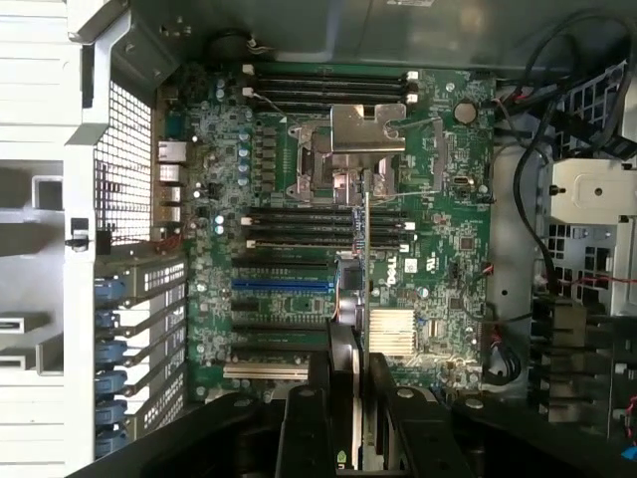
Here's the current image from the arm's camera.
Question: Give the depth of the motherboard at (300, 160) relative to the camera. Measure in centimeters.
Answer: approximately 35.8 centimeters

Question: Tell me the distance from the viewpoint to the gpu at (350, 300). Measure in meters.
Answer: approximately 0.151 meters

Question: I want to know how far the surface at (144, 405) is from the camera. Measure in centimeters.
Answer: approximately 27.9 centimeters

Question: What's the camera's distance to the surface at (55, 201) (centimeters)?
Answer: approximately 35.5 centimeters

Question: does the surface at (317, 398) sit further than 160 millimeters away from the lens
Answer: no

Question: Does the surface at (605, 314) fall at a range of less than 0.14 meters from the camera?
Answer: no

